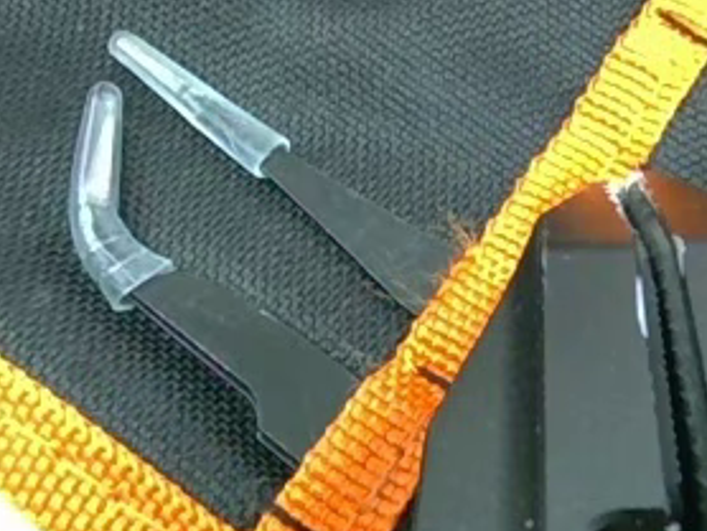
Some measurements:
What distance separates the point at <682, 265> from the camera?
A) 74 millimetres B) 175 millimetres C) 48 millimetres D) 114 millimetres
A

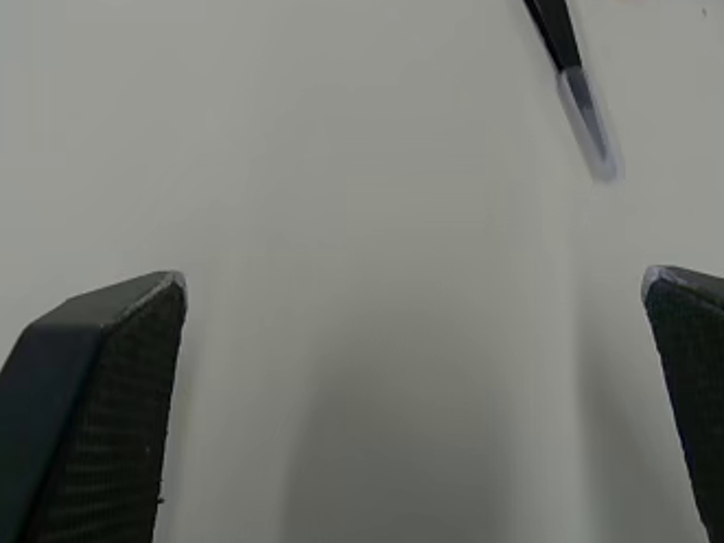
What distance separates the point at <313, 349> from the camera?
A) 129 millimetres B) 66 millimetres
A

